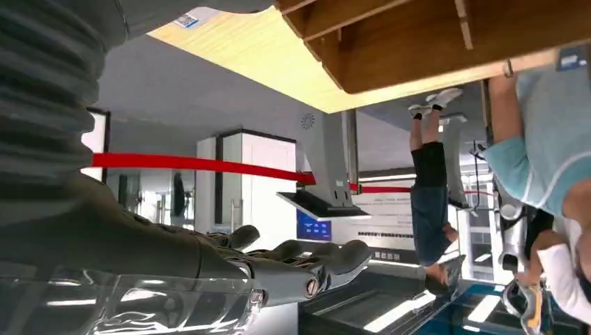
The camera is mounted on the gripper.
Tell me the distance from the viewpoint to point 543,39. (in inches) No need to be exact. Approx. 7 in
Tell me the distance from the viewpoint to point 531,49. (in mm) Approx. 186 mm
